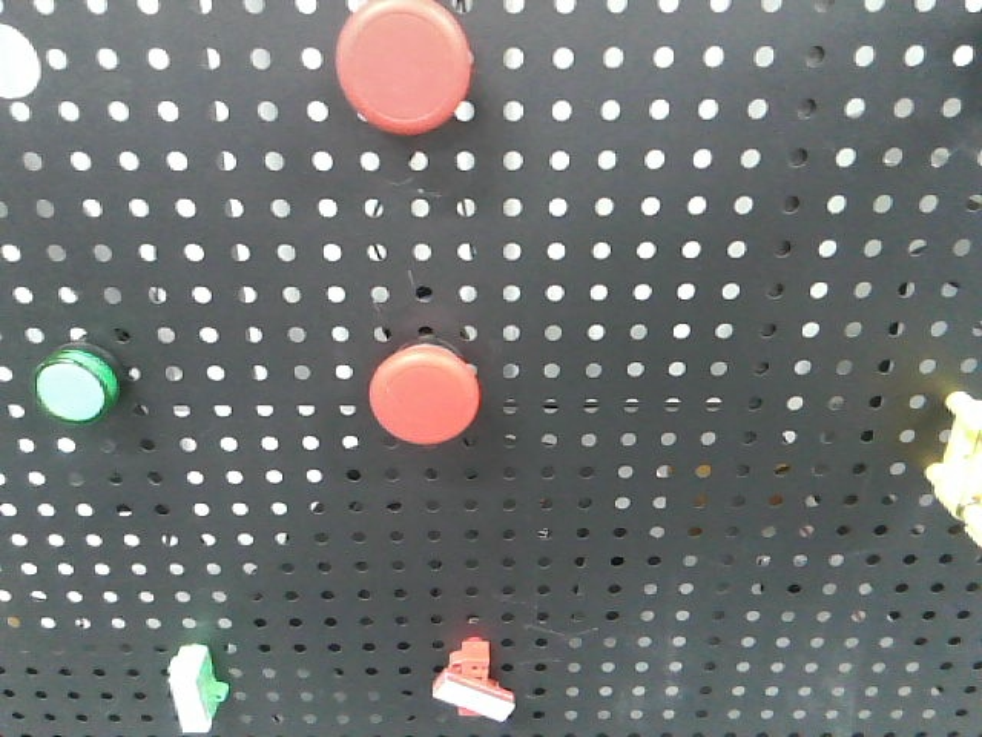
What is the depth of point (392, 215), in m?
0.259
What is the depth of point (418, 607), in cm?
33.8
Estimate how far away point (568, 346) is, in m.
0.281
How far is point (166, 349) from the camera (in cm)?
28.0
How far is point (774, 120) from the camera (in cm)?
24.8
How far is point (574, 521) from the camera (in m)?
0.318
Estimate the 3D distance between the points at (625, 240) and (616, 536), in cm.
13.0
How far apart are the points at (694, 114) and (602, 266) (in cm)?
5.8
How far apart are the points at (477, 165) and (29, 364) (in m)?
0.183
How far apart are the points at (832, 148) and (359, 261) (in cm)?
16.5
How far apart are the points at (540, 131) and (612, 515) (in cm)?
15.9
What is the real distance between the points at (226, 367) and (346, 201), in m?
0.080
